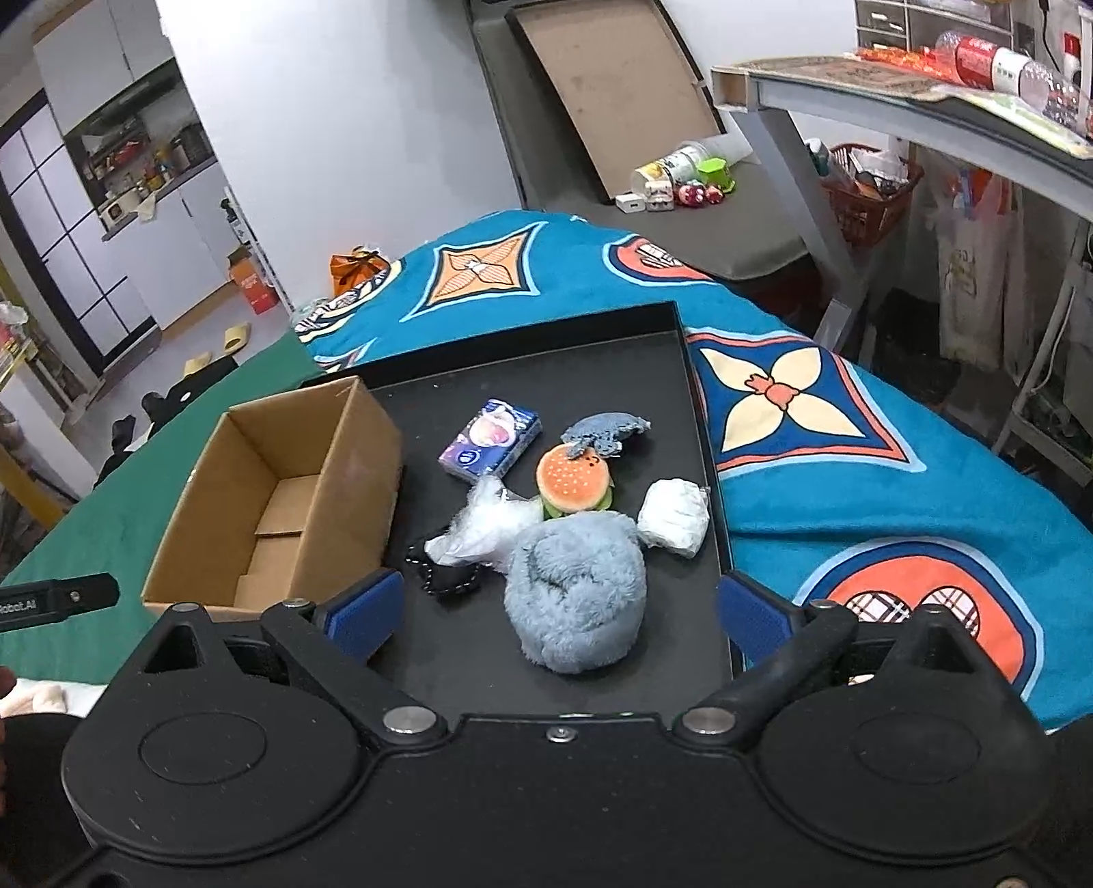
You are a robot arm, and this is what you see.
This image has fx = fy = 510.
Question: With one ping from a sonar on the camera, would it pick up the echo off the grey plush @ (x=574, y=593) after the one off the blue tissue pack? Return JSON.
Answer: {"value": "no"}

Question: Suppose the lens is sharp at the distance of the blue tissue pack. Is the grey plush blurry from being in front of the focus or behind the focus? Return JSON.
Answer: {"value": "in front of the focus"}

